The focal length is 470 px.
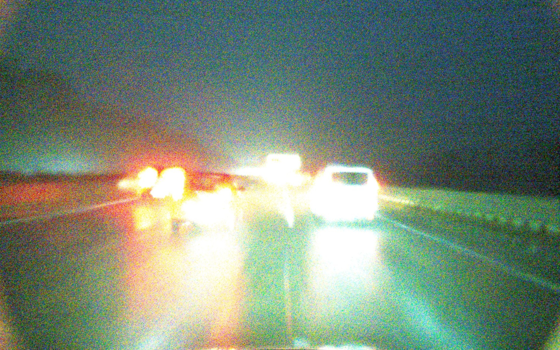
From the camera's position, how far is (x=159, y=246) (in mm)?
10082

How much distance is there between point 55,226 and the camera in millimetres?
12462

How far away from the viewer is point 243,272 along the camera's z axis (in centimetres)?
746

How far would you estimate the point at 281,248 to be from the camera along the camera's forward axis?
32.5ft

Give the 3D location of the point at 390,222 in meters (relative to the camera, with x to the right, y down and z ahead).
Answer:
(2.96, 1.35, 13.19)

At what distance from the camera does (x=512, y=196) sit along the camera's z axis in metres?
15.5

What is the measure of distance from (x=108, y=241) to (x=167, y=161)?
2104 mm

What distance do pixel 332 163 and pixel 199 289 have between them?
781cm

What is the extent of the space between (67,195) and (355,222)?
12652 mm

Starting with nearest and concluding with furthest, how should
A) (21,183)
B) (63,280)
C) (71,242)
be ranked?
(63,280) → (71,242) → (21,183)

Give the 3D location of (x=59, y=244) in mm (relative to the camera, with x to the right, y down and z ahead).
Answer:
(-4599, 1411, 9618)

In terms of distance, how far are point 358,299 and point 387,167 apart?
773 centimetres

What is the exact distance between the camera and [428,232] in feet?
44.2

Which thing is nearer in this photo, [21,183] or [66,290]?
[66,290]

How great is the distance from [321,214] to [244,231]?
221 centimetres

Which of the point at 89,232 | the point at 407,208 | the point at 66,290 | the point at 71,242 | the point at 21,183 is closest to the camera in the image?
the point at 66,290

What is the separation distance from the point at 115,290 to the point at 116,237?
16.3 ft

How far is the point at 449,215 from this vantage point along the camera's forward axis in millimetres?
20240

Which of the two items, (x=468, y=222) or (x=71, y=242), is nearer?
(x=71, y=242)

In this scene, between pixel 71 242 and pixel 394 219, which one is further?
pixel 394 219

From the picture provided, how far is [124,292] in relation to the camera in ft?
20.0

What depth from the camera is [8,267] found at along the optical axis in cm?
742

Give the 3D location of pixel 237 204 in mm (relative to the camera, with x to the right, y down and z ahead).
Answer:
(-1074, 698, 10744)
